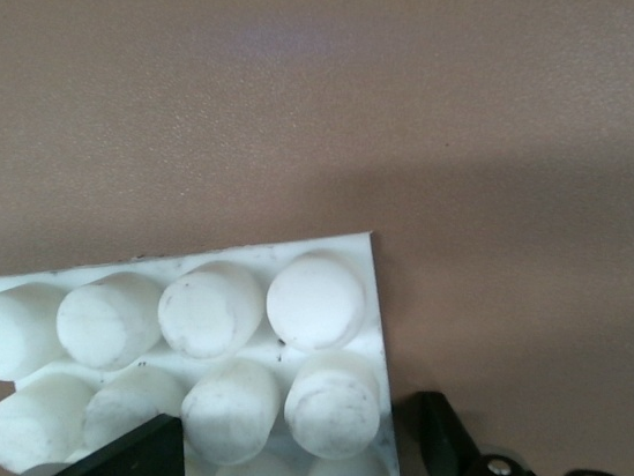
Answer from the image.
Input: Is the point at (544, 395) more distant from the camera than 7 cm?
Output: Yep
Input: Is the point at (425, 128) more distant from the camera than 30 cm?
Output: Nope
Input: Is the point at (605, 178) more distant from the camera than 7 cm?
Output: Yep
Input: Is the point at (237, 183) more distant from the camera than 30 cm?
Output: Nope
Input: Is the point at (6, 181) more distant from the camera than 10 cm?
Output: Yep
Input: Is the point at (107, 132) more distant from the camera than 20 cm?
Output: Nope
